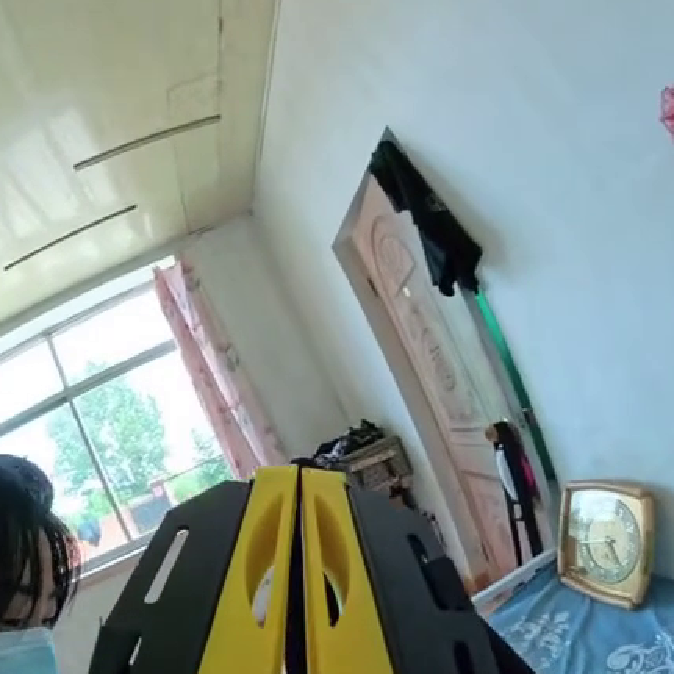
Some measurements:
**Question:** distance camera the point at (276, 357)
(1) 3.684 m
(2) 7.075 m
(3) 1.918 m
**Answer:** 1

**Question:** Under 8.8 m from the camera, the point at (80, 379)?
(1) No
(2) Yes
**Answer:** 2

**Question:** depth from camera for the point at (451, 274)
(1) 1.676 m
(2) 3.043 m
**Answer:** 1

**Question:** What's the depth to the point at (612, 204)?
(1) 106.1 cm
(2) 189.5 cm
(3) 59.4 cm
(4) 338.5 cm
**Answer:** 1

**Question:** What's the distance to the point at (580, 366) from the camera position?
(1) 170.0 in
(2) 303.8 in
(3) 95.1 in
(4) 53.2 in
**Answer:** 4

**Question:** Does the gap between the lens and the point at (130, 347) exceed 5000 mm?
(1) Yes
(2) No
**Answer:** 2

